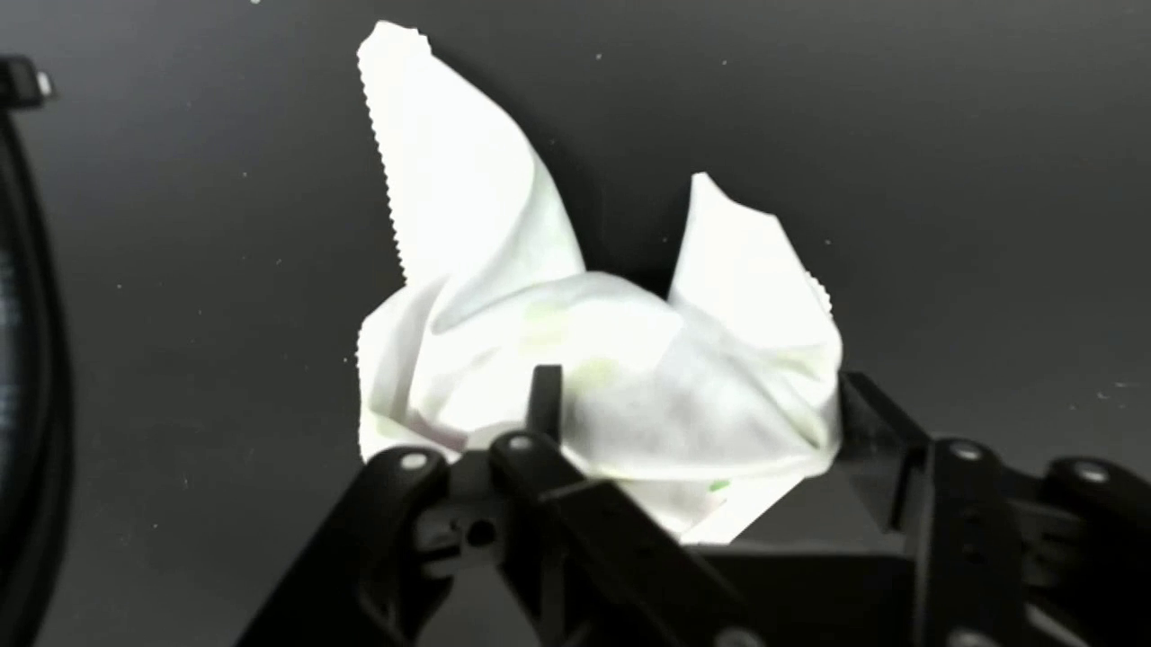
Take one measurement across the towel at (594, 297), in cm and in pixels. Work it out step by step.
Physical size: about 13.4 cm
Edges: (397, 246), (841, 362)
Size in pixels = sqrt((841 - 397)^2 + (362 - 246)^2) = 459 px
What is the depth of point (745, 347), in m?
0.164
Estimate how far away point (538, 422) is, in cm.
13.3
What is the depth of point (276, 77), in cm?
19.9
